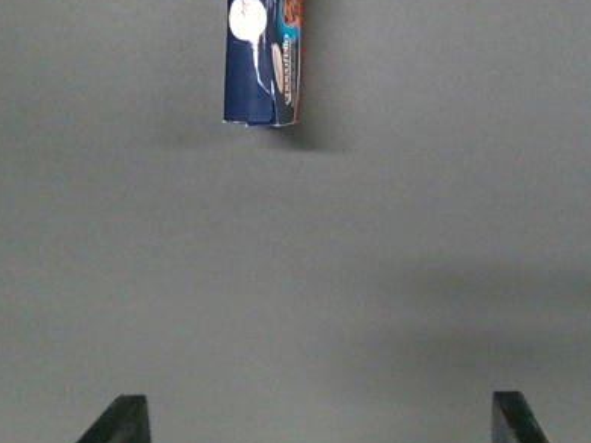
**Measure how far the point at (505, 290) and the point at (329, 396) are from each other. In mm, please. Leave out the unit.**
205

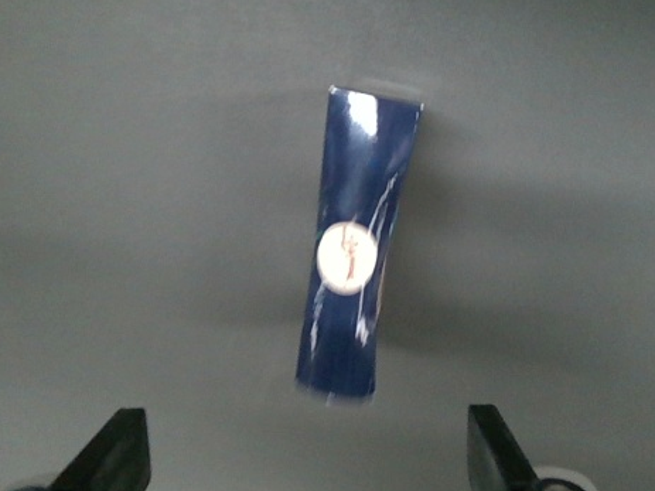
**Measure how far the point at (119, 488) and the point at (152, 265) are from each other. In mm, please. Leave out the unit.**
170

